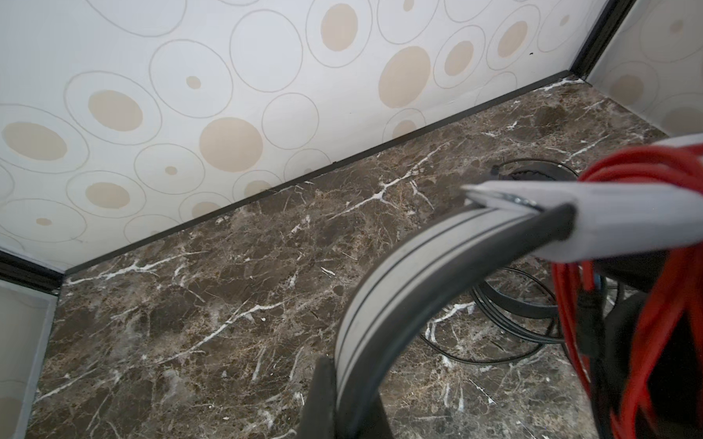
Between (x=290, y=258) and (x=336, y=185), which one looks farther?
(x=336, y=185)

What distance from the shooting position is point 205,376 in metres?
0.363

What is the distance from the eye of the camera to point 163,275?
45.2 centimetres

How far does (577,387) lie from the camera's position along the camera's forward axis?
31.5 cm

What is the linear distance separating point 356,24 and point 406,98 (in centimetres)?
17.1

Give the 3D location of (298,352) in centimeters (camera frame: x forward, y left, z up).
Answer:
(36.6, 7.5, -17.5)

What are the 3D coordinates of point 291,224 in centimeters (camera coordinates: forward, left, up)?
(47.5, 11.1, -0.9)

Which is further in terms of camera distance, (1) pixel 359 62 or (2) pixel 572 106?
(2) pixel 572 106

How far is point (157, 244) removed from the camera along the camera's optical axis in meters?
0.487

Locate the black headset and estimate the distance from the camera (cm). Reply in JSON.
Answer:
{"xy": [501, 308], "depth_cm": 36.2}

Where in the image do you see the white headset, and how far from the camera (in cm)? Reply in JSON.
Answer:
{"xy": [620, 216], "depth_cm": 6.0}

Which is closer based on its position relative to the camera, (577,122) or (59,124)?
(59,124)

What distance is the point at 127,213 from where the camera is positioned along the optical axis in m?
0.470

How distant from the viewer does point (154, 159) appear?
1.383 ft

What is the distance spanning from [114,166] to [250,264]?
25.7cm

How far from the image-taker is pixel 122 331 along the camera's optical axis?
0.410 metres

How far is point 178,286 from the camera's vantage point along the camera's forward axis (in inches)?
17.26

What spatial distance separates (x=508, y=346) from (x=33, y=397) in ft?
2.327

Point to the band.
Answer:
(380, 297)

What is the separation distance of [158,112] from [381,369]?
465 mm
